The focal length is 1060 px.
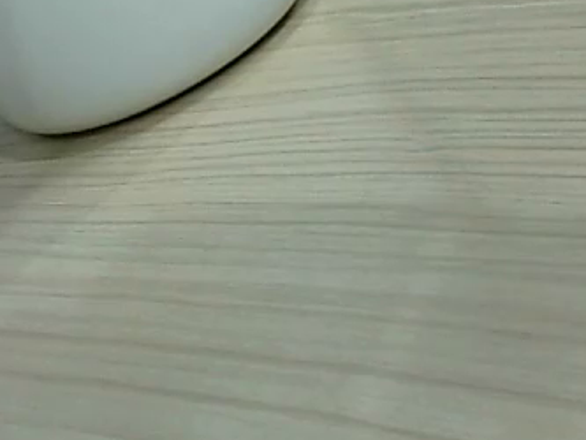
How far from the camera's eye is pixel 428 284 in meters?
0.122

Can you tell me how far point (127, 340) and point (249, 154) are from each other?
0.040 m

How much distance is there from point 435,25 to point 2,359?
90 millimetres

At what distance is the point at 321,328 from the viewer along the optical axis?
124 millimetres

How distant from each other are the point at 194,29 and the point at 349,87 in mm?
32

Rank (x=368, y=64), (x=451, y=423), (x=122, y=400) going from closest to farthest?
1. (x=451, y=423)
2. (x=122, y=400)
3. (x=368, y=64)

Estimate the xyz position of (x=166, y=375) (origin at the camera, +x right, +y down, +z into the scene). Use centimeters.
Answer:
(-1.6, 1.9, 12.9)

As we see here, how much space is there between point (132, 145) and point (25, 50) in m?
0.027

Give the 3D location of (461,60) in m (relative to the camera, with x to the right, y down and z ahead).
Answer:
(0.026, -0.025, 0.161)

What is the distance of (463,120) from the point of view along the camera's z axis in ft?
0.483

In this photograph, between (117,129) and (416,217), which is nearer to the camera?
(416,217)

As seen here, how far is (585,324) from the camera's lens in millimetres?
106

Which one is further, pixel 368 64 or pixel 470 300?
pixel 368 64

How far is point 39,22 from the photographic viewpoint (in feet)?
0.567

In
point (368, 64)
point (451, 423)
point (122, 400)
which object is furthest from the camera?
point (368, 64)

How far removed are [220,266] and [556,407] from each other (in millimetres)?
58

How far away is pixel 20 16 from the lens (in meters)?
0.172

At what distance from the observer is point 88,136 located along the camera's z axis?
0.200 metres

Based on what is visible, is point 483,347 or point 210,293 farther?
point 210,293

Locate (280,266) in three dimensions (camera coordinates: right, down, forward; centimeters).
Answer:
(-0.2, 0.6, 13.7)

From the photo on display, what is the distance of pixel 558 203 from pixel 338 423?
0.039 m

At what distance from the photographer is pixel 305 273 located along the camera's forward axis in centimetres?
13.3

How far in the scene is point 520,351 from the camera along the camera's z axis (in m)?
0.107
